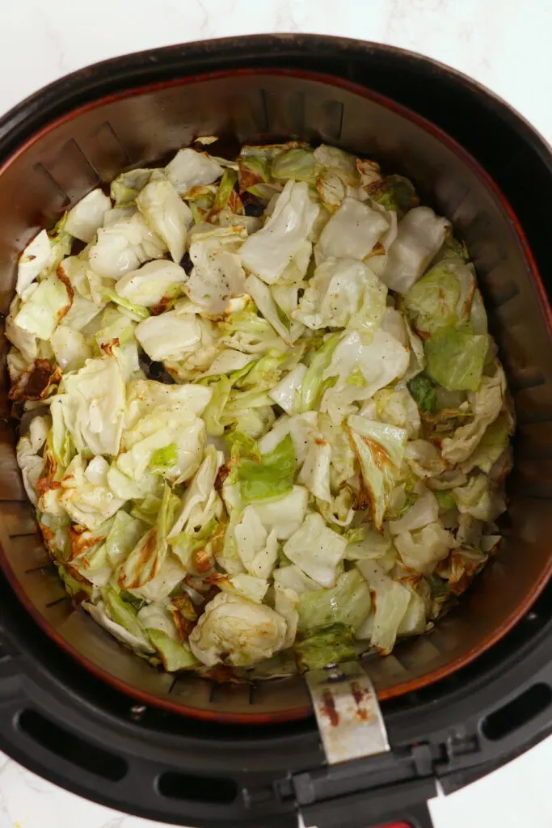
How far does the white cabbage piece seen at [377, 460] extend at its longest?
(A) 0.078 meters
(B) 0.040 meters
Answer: B
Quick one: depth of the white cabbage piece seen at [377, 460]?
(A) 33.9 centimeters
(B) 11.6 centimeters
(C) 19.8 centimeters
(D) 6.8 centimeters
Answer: A
